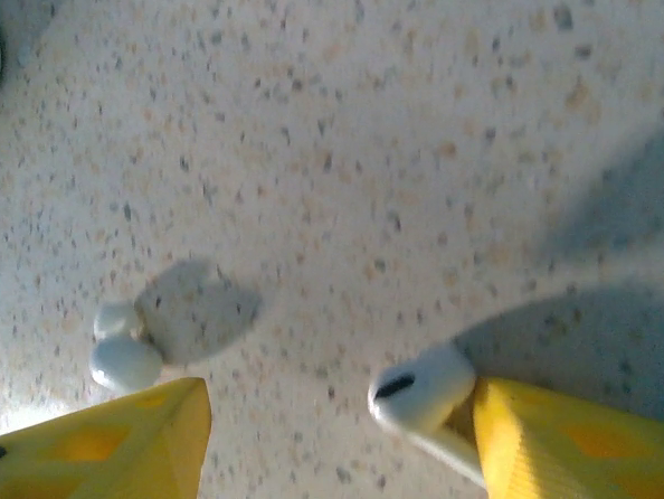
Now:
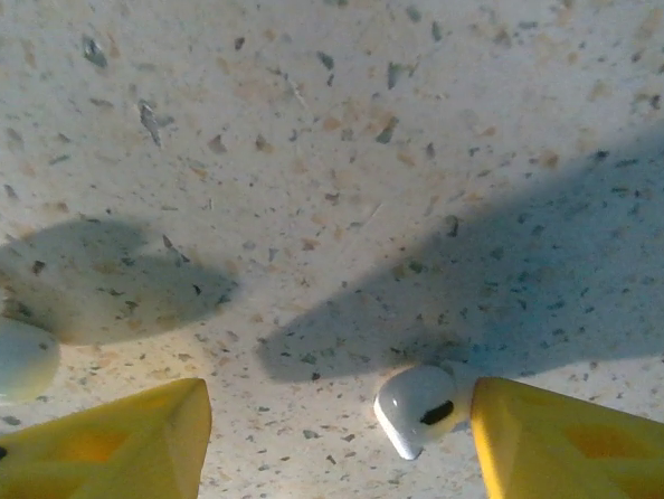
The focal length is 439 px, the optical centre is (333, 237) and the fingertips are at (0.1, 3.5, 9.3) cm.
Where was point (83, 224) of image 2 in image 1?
[178, 266]
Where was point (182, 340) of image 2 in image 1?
[233, 357]
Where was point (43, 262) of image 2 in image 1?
[160, 298]
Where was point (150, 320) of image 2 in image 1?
[213, 340]
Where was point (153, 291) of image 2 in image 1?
[214, 313]
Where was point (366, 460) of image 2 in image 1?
out of view
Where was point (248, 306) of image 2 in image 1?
[270, 319]
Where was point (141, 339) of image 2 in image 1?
[209, 357]
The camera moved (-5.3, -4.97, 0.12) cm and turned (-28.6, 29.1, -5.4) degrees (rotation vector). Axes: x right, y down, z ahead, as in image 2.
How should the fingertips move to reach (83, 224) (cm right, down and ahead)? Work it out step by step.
Same point in image 1: (178, 266)
Lens distortion: small
With the camera's turn undone = (178, 266) rotated by (28.6, -29.1, 5.4) degrees = (-214, -56)
Shift in x = -214 − 83 = -297 px
Pixels from centre = -214 − 333 = -547 px
Depth = (focal length × move right − pixels from centre × move ahead) / shift = (439 × (-5.3) − (-547) × 0.12) / (-297) = (-2326.7 − (-65.64)) / (-297) = -2261.06 / (-297) = 7.6 cm
Right of the camera = (x − centre x) × depth / focal length = (83 − 333) × 7.6 / 439 = -4.3 cm
Down from the camera = (y − centre y) × depth / focal length = (224 − 237) × 7.6 / 439 = -0.2 cm
From the fingertips = (right, down, depth) − fingertips = (-4.3, -0.2, 7.6) − (0.1, 3.5, 9.3) = (-4.4, -3.7, -1.7) cm
Is that point where the fingertips would close? no
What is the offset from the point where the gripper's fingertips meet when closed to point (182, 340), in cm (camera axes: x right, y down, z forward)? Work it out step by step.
Same point in image 1: (233, 357)
Lens distortion: small
With the camera's turn undone = (233, 357) rotated by (28.6, -29.1, 5.4) degrees = (-68, 103)
Shift in x = -68 − 182 = -250 px
Pixels from centre = -68 − 333 = -401 px
Depth = (focal length × move right − pixels from centre × move ahead) / shift = (439 × (-5.3) − (-401) × 0.12) / (-250) = (-2326.7 − (-48.12)) / (-250) = -2278.58 / (-250) = 9.1 cm
Right of the camera = (x − centre x) × depth / focal length = (182 − 333) × 9.1 / 439 = -3.1 cm
Down from the camera = (y − centre y) × depth / focal length = (340 − 237) × 9.1 / 439 = 2.1 cm
From the fingertips = (right, down, depth) − fingertips = (-3.1, 2.1, 9.1) − (0.1, 3.5, 9.3) = (-3.2, -1.4, -0.2) cm
Is that point where the fingertips would close? maybe
